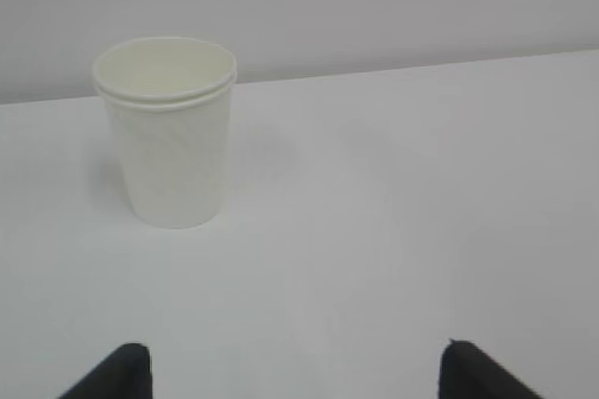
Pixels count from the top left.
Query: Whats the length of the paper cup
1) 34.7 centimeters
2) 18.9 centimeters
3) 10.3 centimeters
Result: 3)
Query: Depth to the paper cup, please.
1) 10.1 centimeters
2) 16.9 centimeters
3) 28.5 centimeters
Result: 3)
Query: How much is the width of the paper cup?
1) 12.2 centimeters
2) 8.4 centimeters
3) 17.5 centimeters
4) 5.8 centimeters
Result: 4)
